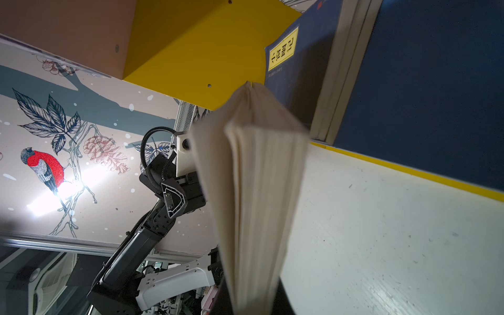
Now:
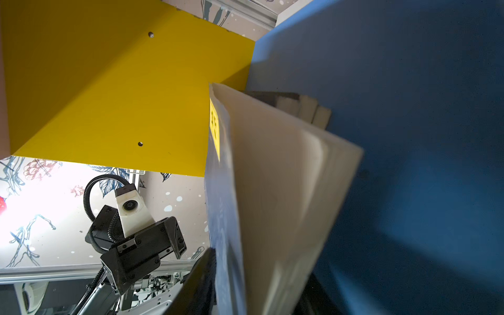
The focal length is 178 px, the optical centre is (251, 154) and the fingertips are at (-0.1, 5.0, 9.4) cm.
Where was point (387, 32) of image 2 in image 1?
out of view
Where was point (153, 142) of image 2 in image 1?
[217, 85]
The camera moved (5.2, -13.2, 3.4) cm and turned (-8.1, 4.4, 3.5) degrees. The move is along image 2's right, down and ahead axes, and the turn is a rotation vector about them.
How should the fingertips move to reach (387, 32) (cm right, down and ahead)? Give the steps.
Match in image 1: out of view, so can't triangulate
Depth ≈ 7.5 cm
Right of the camera ≈ 5.8 cm
Down from the camera ≈ -4.9 cm
Offset = (right, down, depth) - fingertips = (5.8, -4.9, 7.5) - (-0.1, 5.0, 9.4) = (5.9, -9.9, -1.9) cm
Between the fingers? no
